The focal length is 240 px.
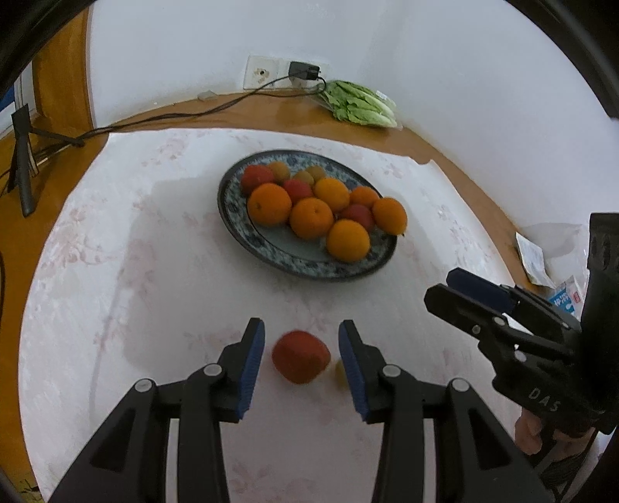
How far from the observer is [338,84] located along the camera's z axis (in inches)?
16.59

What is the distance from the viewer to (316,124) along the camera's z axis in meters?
0.387

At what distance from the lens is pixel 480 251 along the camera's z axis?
0.285 meters

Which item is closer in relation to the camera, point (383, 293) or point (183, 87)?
point (383, 293)

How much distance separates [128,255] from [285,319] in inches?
5.33

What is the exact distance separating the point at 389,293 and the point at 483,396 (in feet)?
0.528

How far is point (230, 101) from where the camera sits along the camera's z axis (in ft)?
1.252

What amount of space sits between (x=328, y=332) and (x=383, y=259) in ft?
0.265

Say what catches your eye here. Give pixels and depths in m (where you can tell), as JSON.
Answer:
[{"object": "loose red tomato", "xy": [301, 356], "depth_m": 0.125}, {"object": "blue patterned plate", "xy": [271, 248], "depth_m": 0.186}, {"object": "small yellow fruit", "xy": [341, 373]}]

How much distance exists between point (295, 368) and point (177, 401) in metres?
0.072

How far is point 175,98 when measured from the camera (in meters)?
0.334

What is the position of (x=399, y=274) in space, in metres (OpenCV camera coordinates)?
(0.098, 0.010, 0.217)

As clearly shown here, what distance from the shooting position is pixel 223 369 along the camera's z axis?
0.076 metres

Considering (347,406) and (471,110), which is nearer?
(347,406)

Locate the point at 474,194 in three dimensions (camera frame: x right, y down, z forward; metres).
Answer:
(0.441, -0.176, 0.458)

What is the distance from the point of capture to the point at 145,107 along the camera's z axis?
30.2 cm

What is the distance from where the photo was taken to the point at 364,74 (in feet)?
1.866

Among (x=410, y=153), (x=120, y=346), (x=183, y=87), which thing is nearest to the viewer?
(x=120, y=346)
